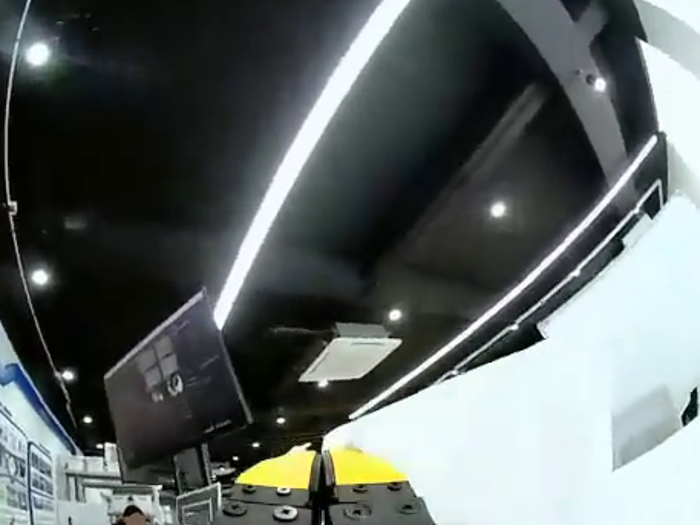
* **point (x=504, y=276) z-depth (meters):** 3.87
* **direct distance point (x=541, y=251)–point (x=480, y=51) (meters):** 2.83
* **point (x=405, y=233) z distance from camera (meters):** 2.92
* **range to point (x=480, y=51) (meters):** 1.88
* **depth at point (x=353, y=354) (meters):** 3.45
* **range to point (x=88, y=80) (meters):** 1.20
